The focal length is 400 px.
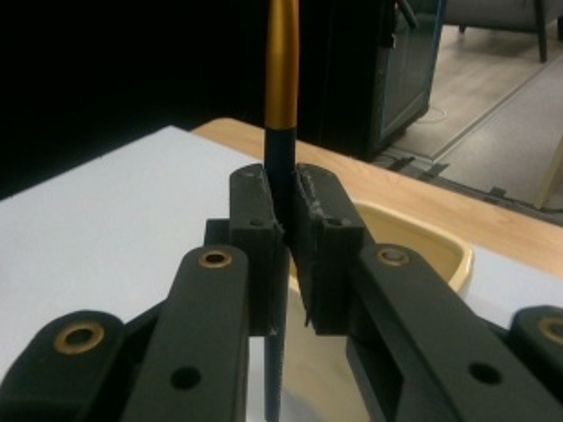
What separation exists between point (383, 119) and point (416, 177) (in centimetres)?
28.9

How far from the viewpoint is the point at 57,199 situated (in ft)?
1.556

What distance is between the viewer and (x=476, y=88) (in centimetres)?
254.7

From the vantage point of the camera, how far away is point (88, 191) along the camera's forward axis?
0.483m

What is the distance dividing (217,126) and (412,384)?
0.627 meters

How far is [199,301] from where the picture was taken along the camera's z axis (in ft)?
0.202

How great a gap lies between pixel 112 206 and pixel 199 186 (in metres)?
0.106

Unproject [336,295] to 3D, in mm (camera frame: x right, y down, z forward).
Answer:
(11, 17, 80)

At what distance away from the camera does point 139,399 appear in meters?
0.044

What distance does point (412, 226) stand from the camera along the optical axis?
0.226 metres

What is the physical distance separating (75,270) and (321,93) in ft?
4.124

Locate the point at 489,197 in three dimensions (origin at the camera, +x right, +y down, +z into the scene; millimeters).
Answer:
(804, -53, 1602)

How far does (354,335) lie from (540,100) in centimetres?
272.3

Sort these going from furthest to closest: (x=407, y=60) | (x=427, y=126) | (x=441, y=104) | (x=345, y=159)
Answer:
(x=441, y=104) → (x=427, y=126) → (x=407, y=60) → (x=345, y=159)

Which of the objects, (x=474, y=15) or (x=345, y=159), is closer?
(x=345, y=159)

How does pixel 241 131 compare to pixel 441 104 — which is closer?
pixel 241 131

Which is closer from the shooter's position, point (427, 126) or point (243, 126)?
point (243, 126)

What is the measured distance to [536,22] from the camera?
8.811 ft

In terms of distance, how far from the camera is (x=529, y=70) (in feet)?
9.021

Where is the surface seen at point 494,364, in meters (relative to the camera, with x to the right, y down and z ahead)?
(0.026, 0.019, 0.051)

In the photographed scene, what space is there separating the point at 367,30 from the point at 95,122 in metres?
0.921

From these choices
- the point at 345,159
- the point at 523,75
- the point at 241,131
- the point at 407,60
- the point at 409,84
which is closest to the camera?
the point at 345,159

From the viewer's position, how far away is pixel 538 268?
1.214ft
